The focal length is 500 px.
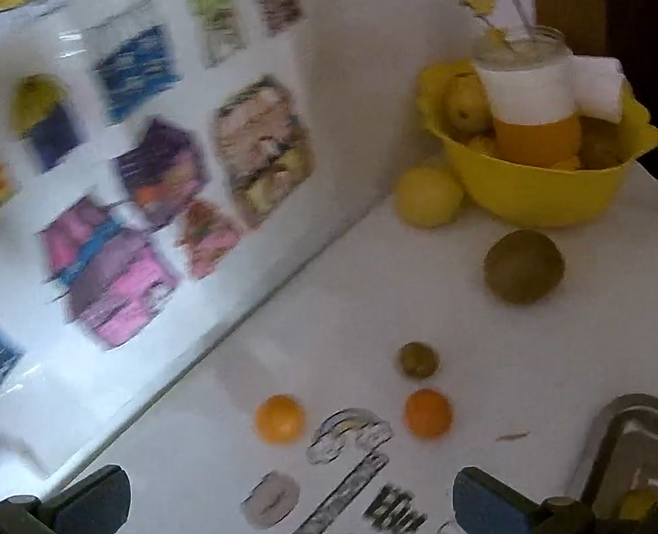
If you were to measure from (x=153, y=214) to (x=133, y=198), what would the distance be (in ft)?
0.065

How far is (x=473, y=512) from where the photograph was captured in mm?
109

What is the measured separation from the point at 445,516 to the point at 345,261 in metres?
0.238

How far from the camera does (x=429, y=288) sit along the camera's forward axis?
41.1 cm

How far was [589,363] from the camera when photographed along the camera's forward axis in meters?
0.334

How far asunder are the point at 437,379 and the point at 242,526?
0.573 ft

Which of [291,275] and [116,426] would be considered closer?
[116,426]

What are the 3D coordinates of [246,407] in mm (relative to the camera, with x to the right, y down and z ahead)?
(-62, 107, 367)

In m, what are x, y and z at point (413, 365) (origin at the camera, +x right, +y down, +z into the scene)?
(0.060, 0.068, 0.344)

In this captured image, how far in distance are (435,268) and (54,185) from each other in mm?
303

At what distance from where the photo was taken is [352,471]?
31.8 centimetres

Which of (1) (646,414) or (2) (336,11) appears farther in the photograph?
(2) (336,11)

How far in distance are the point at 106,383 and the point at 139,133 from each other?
18.0cm

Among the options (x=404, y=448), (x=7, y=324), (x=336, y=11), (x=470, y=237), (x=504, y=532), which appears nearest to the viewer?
(x=504, y=532)

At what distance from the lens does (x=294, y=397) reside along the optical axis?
1.202 ft

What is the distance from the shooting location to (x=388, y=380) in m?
0.361

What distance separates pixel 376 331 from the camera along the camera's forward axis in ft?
1.288

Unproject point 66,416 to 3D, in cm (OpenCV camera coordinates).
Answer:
(-18.9, 10.2, 31.2)

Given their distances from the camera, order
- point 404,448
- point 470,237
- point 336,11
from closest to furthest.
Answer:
point 404,448 → point 336,11 → point 470,237

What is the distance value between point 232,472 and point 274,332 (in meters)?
0.122

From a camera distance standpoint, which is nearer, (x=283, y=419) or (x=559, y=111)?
(x=283, y=419)

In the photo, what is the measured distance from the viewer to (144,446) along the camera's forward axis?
0.357 meters

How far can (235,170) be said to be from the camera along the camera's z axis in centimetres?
34.7
